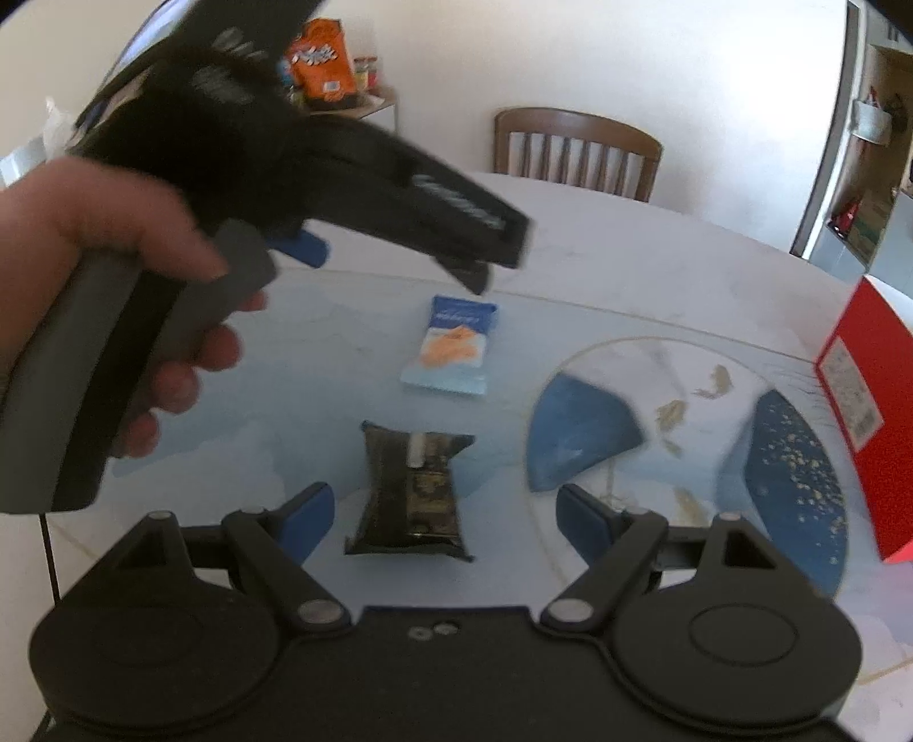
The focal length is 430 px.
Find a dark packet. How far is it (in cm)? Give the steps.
Pixel: (411, 490)
Endpoints: (408, 553), (416, 432)
Apparent span = √((416 - 408)² + (553 - 432)²) = 121 px
Physical span ≈ 5.5 cm
Depth = focal length × physical span / apparent span = 430 × 5.5 / 121 = 19.5 cm
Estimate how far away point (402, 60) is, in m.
0.912
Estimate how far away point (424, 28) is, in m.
0.830
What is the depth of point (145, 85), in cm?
6.1
